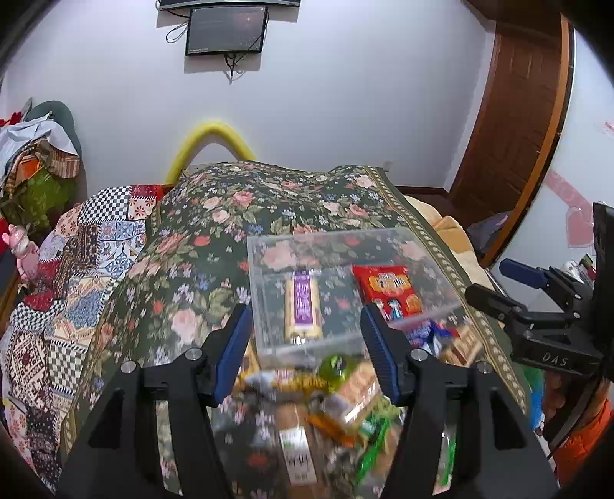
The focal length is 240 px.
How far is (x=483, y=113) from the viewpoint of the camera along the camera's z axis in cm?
139.4

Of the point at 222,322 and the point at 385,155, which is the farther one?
the point at 385,155

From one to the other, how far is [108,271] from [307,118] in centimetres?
129.4

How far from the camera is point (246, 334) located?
9.8 cm

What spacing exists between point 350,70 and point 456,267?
1332 millimetres

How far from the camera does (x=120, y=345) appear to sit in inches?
9.53

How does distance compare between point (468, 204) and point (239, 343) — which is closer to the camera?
point (239, 343)

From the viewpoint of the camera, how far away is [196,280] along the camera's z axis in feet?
1.018

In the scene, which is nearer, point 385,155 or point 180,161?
point 180,161

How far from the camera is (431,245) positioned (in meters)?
0.444

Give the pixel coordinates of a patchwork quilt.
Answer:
(58,292)

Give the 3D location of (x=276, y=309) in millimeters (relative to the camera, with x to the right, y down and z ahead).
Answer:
(-42, 83, 308)

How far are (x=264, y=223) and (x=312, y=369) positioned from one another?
26.2 centimetres

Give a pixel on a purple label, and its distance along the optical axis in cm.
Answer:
[302, 307], 28.8 cm

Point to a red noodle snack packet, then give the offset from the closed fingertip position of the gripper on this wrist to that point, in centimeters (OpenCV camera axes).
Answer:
(392, 288), offset (12.0, 2.3, 18.9)

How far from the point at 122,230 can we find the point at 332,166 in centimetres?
135.3

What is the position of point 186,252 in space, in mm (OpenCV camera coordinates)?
(-192, 7, 339)

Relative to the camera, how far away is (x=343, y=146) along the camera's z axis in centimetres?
149.8

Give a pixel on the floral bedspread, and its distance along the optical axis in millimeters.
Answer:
[238, 215], 414 millimeters

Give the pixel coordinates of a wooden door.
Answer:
(514,115)

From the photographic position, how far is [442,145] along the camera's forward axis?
67.97 inches

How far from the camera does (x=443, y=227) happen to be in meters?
0.488

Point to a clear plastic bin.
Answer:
[269,246]
